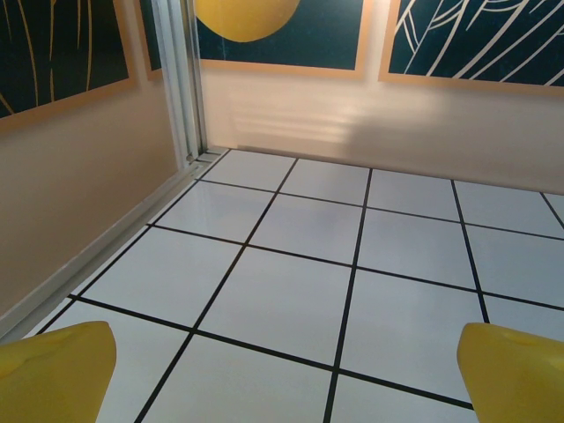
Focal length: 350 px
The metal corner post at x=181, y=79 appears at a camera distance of 47.9 centimetres.
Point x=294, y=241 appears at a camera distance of 32.8 centimetres.
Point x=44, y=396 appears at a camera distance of 6.8 centimetres.
